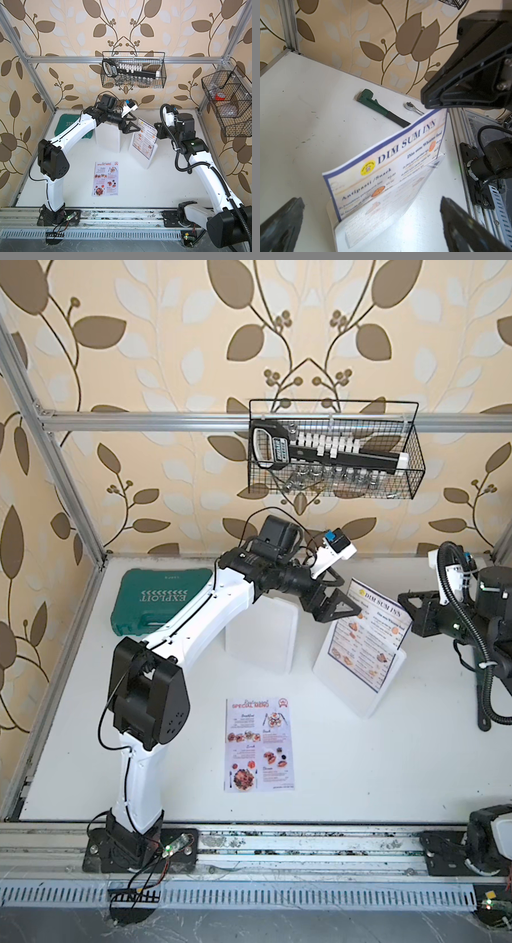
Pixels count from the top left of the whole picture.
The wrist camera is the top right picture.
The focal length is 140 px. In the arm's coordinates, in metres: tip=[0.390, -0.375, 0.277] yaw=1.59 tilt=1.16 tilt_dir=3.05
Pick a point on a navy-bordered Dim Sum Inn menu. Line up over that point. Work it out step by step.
Navy-bordered Dim Sum Inn menu: pixel (388, 166)
Where the gripper would land: (355, 220)
Offset right in the image: about 0.025 m
Offset up in the image: about 0.040 m
Image right, in the arm's axes = (cos(yaw), sin(yaw)) = (cos(1.59), sin(1.59)) = (-0.019, 1.000)
Image up, in the arm's axes = (-sin(yaw), cos(yaw)) = (-1.000, -0.019)
Move = offset right * image right + offset up * image up = 0.025 * (-0.019, 1.000) + 0.040 * (-1.000, -0.019) = (-0.040, 0.024) m
Goal = tip + move = (0.390, -0.375) + (-0.040, 0.024) = (0.350, -0.351) m
Length of the move = sqrt((-0.040)^2 + 0.024^2) = 0.047 m
Lined up before the move (within 0.02 m)? 0.047 >= 0.02, so no
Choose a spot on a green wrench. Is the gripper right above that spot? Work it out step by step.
Green wrench: pixel (375, 105)
Where the gripper would land: (355, 220)
Offset right in the image: about 0.074 m
Offset up in the image: about 0.342 m
Image right, in the arm's axes = (cos(yaw), sin(yaw)) = (cos(1.59), sin(1.59)) = (-0.019, 1.000)
Image up, in the arm's axes = (-sin(yaw), cos(yaw)) = (-1.000, -0.019)
Move = offset right * image right + offset up * image up = 0.074 * (-0.019, 1.000) + 0.342 * (-1.000, -0.019) = (-0.343, 0.068) m
Goal = tip + move = (0.390, -0.375) + (-0.343, 0.068) = (0.047, -0.307) m
Length of the move = sqrt((-0.343)^2 + 0.068^2) = 0.350 m
Lined up (within 0.02 m)? 0.350 >= 0.02, so no
